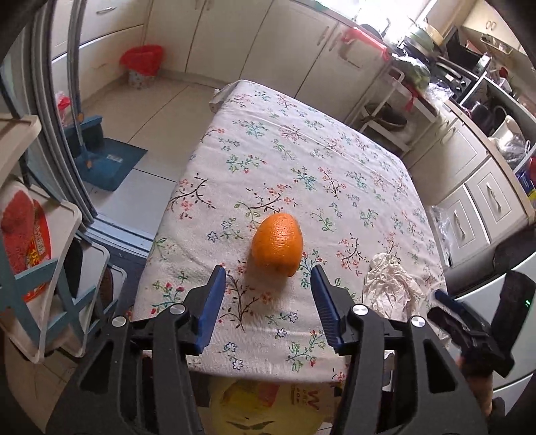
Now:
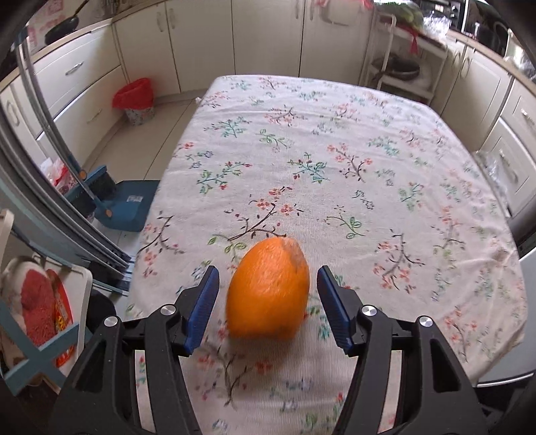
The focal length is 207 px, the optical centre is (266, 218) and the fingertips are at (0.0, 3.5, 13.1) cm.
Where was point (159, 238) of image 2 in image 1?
[195, 192]
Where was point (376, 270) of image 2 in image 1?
[338, 255]
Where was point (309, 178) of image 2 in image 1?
[304, 185]
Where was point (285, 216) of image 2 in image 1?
[286, 204]
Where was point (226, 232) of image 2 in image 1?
[247, 203]
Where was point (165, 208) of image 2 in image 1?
[201, 172]
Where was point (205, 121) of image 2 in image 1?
[234, 116]
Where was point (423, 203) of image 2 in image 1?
[375, 225]
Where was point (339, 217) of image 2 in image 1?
[319, 215]
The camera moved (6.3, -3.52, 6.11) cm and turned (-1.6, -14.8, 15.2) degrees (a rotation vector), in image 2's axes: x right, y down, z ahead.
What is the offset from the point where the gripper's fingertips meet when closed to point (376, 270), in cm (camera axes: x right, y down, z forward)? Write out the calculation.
Match in image 1: (338, 255)
Lens distortion: too large to triangulate
Estimated depth ~ 14.2 cm
Right of the camera ~ 8.6 cm
Down from the camera ~ 4.2 cm
From the fingertips = (right, down, depth) - fingertips = (8.6, 4.2, 14.2) - (0.0, 3.5, 13.1) = (8.6, 0.7, 1.1) cm
Would the fingertips close on that exact spot? no
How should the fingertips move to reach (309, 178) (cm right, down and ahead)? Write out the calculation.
Match in image 1: (304, 185)
Lens distortion: small
With the camera's turn undone = (304, 185) rotated by (1.6, 14.8, -15.2) degrees = (351, 159)
Shift in x = 351 - 309 = 42 px
Pixels from centre = 351 - 266 = 85 px
Depth = (focal length * move right - pixels from centre * move ahead) / shift = (207 * 6.3 - 85 * 6.11) / 42 = (1304.1 - 519.35) / 42 = 784.75 / 42 = 18.7 cm
Right of the camera ~ 4.0 cm
Down from the camera ~ -3.7 cm
From the fingertips = (right, down, depth) - fingertips = (4.0, -3.7, 18.7) - (0.0, 3.5, 13.1) = (4.0, -7.2, 5.6) cm
Would the fingertips close on that exact spot? no
